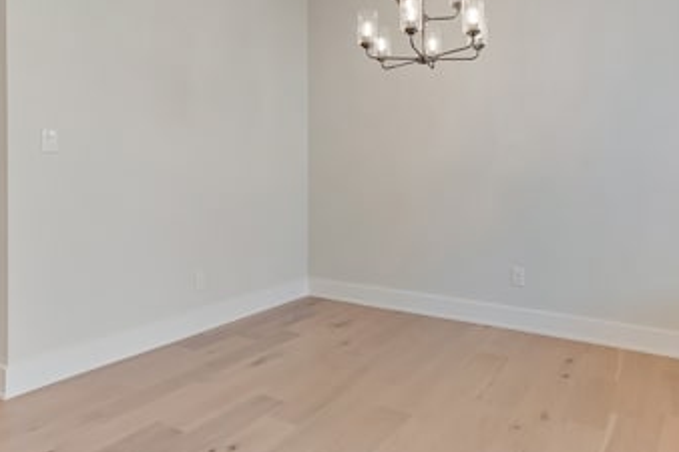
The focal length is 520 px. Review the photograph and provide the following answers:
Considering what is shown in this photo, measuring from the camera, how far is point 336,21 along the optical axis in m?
4.19

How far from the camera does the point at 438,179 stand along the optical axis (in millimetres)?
3808

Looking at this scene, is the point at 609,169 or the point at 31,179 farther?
the point at 609,169

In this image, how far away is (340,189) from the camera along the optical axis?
4.33 metres

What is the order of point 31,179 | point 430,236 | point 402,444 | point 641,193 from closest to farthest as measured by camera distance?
point 402,444, point 31,179, point 641,193, point 430,236

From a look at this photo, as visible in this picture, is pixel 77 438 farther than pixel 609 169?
No

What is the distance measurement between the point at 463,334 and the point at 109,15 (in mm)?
2904

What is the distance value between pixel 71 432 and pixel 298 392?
0.97 metres

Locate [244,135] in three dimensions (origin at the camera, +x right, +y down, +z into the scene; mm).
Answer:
(-710, -690, 3847)

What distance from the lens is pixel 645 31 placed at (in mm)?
2942

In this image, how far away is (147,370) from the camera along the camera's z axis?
2903mm

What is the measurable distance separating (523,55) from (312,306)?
2.42 meters

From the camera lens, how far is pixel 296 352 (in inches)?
125

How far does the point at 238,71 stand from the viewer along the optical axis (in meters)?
3.74

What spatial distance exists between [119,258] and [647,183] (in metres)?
3.12

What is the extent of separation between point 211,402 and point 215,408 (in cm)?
7

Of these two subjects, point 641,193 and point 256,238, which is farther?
point 256,238

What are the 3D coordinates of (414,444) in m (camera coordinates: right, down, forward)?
(0.30, 0.85, 2.16)

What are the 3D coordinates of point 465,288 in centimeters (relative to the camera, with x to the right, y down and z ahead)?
(90, 43, 376)

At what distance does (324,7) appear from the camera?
4.24 m

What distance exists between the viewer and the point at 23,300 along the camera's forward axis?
261 cm

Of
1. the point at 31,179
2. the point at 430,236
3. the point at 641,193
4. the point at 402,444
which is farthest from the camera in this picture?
the point at 430,236

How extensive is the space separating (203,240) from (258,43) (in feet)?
5.09
